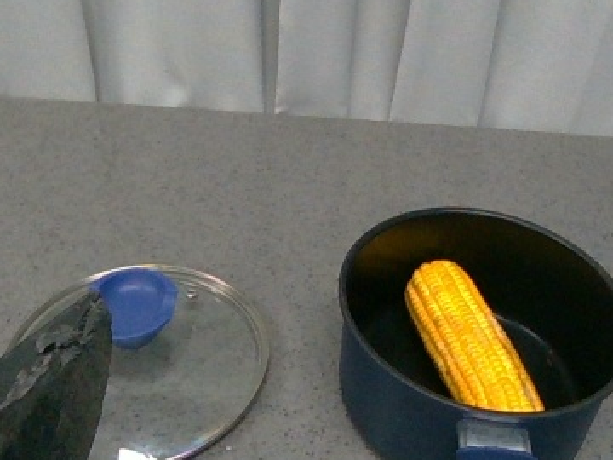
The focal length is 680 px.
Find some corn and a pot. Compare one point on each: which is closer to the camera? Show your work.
Corn: pixel (481, 365), depth ≈ 37.8 cm
Pot: pixel (562, 310), depth ≈ 44.4 cm
Comparison: 37.8 < 44.4
Closer: corn
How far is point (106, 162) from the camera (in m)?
0.64
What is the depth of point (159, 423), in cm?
39.9
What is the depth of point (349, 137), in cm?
70.8
